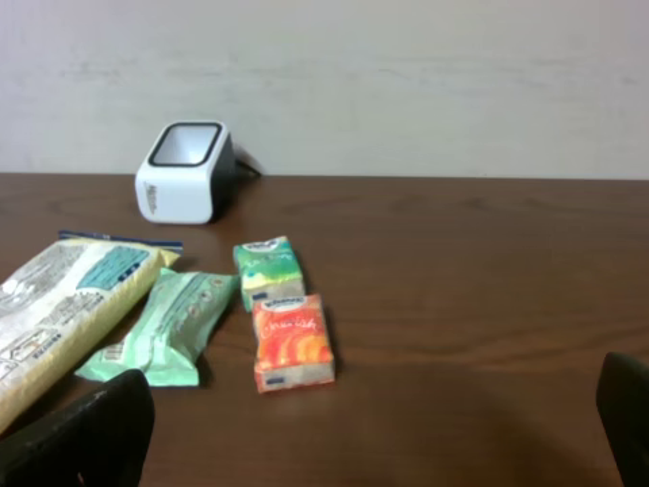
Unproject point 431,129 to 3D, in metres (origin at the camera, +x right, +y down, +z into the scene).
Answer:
(0.142, -0.150, 0.563)

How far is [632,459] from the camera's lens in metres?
0.080

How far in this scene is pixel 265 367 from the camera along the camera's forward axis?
0.953 feet

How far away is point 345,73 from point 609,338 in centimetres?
41.3

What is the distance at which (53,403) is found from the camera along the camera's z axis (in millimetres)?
309

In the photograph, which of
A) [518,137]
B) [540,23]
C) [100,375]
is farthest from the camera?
[518,137]

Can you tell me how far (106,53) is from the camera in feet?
1.911

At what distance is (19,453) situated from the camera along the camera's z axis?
0.066 m

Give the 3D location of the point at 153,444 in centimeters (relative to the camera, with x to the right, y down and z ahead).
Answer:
(-10.4, 12.3, 27.8)

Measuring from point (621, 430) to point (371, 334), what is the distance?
10.43 inches

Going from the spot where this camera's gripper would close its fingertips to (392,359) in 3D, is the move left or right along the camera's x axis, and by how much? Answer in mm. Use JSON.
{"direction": "right", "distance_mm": 43}

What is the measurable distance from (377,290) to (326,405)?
0.425 feet

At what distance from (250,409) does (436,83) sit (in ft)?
1.420

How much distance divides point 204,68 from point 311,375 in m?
0.439

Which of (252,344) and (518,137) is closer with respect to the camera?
(252,344)

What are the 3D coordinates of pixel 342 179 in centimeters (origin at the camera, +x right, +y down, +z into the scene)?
(2.7, -8.9, 60.8)

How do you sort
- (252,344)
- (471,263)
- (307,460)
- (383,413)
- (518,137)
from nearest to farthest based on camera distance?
(307,460) → (383,413) → (252,344) → (471,263) → (518,137)

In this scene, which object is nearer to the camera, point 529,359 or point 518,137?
point 529,359

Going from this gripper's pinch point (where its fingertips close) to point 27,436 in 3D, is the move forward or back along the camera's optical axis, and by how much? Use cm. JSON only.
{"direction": "back", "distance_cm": 2.4}

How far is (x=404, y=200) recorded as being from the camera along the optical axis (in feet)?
1.768

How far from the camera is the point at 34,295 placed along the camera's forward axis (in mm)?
369

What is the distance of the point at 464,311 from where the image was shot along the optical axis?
35.9 cm

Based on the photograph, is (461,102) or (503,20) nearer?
(503,20)

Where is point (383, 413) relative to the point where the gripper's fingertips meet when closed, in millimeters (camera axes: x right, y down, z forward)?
(30, 76, 187)

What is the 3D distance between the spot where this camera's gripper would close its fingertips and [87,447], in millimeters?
51

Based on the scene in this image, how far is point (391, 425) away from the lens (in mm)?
274

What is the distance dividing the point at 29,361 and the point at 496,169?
0.537 m
